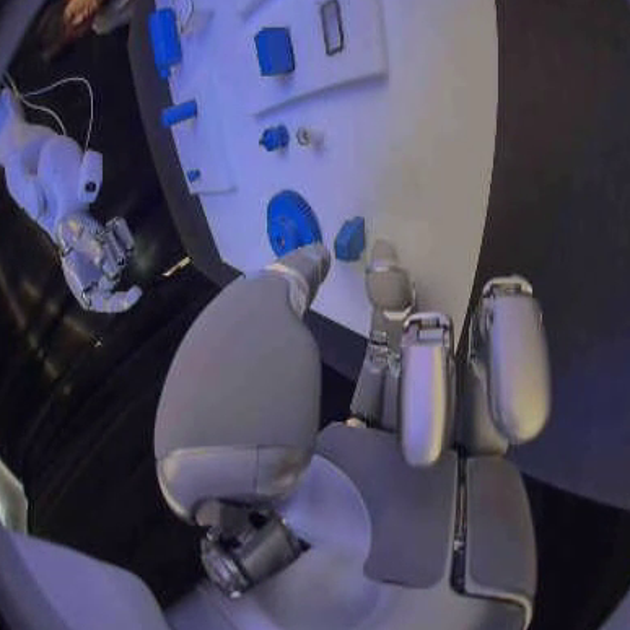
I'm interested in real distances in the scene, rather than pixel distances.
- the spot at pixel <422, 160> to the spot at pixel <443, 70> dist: 39 mm
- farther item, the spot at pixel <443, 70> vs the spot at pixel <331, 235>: the spot at pixel <331, 235>
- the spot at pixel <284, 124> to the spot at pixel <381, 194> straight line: 88 mm
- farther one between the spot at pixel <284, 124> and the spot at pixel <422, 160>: the spot at pixel <284, 124>
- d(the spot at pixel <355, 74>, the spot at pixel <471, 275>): 112 mm
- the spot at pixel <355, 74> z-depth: 84 mm
